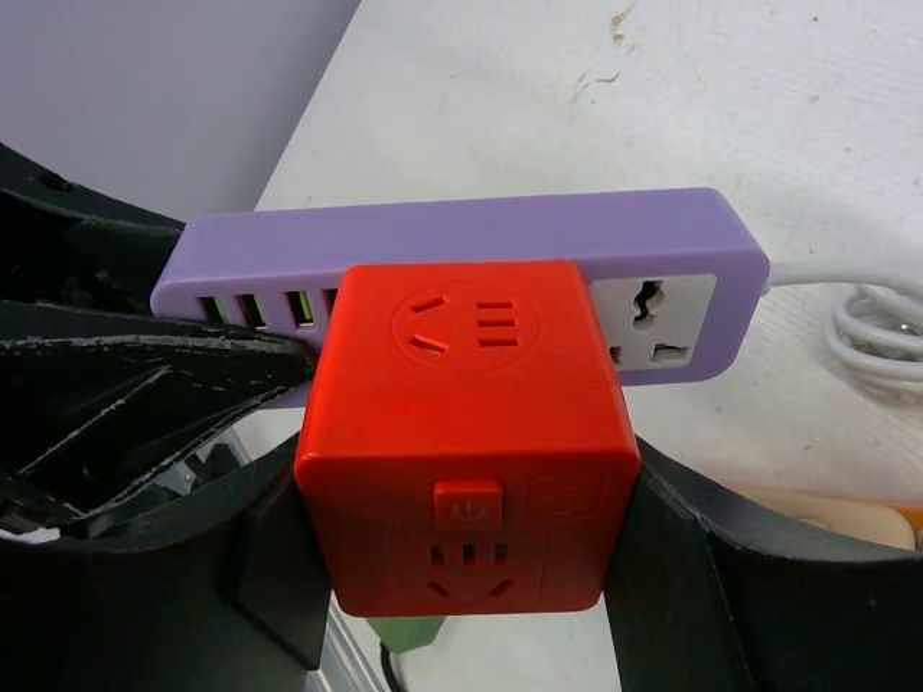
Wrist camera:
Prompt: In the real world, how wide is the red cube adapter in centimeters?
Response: 5.6

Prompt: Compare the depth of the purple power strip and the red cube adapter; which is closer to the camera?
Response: red cube adapter

